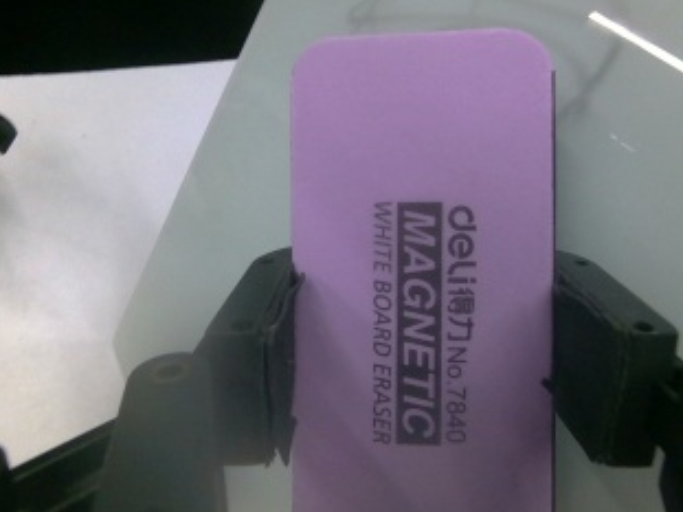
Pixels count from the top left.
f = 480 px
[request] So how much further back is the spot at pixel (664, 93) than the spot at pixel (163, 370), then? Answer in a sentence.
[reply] The extra depth of the spot at pixel (664, 93) over the spot at pixel (163, 370) is 3.0 cm.
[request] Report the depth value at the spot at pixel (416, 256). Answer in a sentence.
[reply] Along the camera's viewing axis, the spot at pixel (416, 256) is 8.9 cm out.
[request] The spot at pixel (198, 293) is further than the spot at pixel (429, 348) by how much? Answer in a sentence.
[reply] Seen from the camera, the spot at pixel (198, 293) lies further off than the spot at pixel (429, 348) by about 12.5 cm.
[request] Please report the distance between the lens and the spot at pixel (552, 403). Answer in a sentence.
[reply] The spot at pixel (552, 403) has a depth from the camera of 8.5 cm.
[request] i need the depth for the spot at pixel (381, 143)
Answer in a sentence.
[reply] The z-distance from the camera to the spot at pixel (381, 143) is 9.1 cm.
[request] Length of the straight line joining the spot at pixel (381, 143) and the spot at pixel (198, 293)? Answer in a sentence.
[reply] The 3D distance between the spot at pixel (381, 143) and the spot at pixel (198, 293) comes to 14.7 cm.
